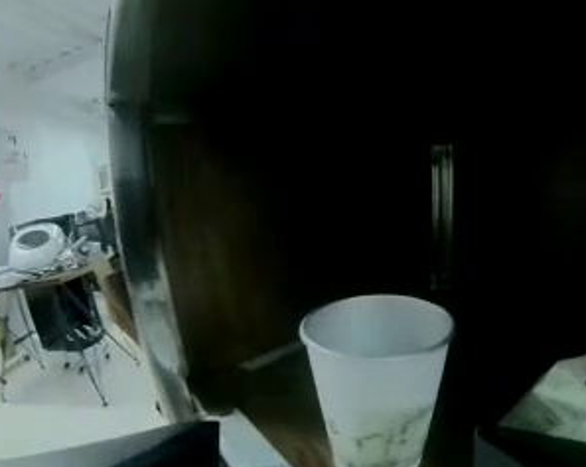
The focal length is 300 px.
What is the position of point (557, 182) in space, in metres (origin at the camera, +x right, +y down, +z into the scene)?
(0.313, -0.075, 0.276)

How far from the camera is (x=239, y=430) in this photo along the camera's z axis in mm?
175

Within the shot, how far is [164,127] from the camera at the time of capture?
0.753 feet

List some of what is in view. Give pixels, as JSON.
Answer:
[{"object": "white paper cup", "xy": [375, 387]}]

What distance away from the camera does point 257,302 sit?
27.3 centimetres

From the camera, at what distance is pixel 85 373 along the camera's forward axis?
1666mm

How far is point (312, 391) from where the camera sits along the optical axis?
20.7cm

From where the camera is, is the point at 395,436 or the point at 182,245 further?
the point at 182,245

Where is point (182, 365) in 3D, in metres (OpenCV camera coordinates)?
(-0.097, 0.108, 0.235)

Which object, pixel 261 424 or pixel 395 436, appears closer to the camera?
pixel 395 436

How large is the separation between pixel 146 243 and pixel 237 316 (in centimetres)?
9.9

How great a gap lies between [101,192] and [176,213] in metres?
4.038

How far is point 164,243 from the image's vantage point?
23.1cm

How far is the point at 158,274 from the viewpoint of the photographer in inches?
8.97

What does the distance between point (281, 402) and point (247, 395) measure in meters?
0.030

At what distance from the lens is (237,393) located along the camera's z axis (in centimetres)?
21.8

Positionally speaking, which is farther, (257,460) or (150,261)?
(150,261)

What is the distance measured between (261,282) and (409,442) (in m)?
0.192
